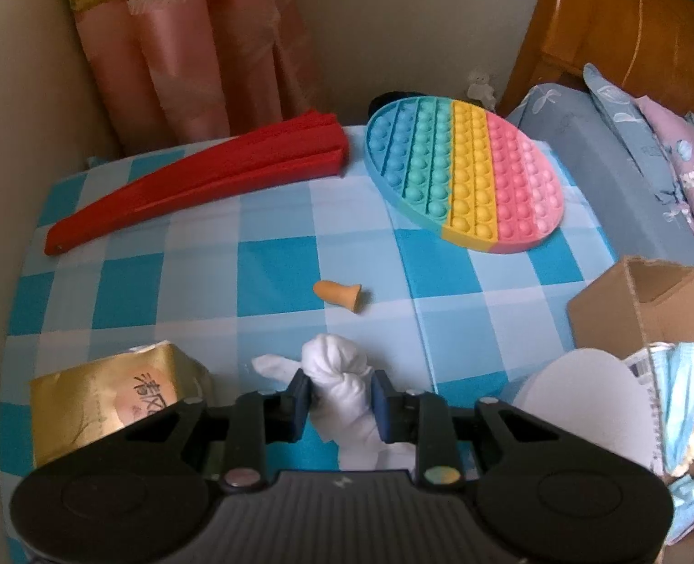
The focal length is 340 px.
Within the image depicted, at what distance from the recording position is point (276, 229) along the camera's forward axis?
0.759ft

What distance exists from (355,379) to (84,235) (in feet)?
0.792

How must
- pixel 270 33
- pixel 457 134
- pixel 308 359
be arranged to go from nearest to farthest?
pixel 308 359
pixel 457 134
pixel 270 33

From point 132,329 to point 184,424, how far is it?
15.1 cm

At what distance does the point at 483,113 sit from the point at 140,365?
370 millimetres

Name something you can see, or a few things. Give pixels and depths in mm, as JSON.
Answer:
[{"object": "orange earplug", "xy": [339, 293], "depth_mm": 199}, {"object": "checked tablecloth", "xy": [278, 263], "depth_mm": 218}, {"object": "knotted white tissue wad", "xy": [341, 382], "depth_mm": 131}, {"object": "gold tissue pack", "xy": [104, 401], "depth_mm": 109}]

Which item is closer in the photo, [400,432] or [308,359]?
[400,432]

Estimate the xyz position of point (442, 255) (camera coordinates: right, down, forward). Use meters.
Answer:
(0.067, -0.019, 0.231)

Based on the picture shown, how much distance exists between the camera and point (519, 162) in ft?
0.928

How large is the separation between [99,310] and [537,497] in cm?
25.4

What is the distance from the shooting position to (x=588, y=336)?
0.607ft

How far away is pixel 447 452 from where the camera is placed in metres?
0.064

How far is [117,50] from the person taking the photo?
25.5 centimetres

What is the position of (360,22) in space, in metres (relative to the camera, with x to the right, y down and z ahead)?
(0.038, -0.685, 0.703)

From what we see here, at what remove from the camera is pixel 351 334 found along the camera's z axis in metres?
0.198

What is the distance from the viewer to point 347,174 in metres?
0.262

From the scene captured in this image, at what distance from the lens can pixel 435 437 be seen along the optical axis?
71 mm

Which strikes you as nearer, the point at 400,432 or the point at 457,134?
the point at 400,432
